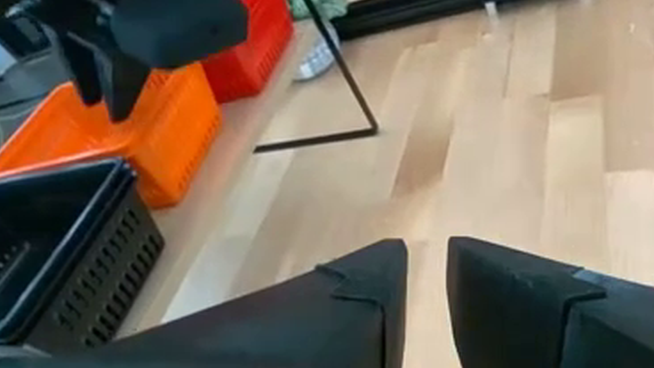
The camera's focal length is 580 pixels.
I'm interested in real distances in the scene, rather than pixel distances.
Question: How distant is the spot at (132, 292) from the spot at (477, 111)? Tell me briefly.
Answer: The distance is about 41.8 cm.

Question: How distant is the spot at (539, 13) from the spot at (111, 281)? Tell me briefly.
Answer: The distance is about 61.6 cm.

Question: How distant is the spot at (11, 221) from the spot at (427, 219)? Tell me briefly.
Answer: The distance is about 34.4 cm.

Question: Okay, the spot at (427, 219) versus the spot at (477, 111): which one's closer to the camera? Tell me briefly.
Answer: The nearer one is the spot at (427, 219).

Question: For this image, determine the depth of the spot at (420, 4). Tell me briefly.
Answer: Somewhere near 86.3 cm.

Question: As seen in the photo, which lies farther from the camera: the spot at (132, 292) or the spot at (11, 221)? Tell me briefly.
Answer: the spot at (11, 221)

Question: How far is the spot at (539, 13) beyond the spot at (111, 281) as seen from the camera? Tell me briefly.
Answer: The spot at (539, 13) sits 36.9 cm further back.

